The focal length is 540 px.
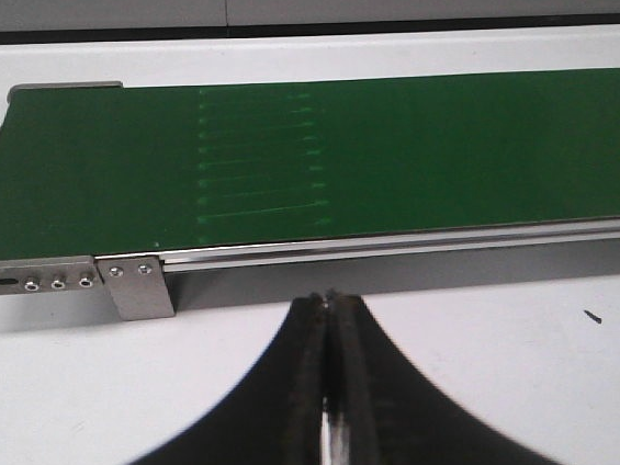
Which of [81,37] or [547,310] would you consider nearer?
[547,310]

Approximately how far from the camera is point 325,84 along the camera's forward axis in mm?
406

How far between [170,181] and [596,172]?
28.2 cm

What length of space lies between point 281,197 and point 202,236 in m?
0.055

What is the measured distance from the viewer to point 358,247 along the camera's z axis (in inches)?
12.84

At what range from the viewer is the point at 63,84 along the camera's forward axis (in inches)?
15.62

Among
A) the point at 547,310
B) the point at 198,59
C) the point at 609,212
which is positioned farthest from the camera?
the point at 198,59

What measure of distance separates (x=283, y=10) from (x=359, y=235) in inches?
12.93

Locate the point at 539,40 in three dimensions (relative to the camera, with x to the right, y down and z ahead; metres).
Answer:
(0.248, -0.209, 0.572)

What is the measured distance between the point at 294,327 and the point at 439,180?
269 mm

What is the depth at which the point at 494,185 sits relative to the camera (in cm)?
34.9

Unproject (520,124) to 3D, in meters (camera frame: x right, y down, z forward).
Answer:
(0.153, -0.079, 0.387)

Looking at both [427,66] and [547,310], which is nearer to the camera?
[547,310]

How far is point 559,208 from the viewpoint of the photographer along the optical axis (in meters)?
0.339

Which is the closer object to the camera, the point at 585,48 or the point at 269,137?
the point at 269,137

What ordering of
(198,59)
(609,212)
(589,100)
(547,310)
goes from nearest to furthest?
(609,212), (547,310), (589,100), (198,59)

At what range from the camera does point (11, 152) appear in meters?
0.354

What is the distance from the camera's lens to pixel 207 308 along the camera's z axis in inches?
14.46

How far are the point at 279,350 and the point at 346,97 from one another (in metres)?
0.331

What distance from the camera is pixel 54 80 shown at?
50.2 cm

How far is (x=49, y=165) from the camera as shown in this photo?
0.349 m

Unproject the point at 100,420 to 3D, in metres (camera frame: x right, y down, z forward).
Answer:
(-0.120, 0.108, 0.320)

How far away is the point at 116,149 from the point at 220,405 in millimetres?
317
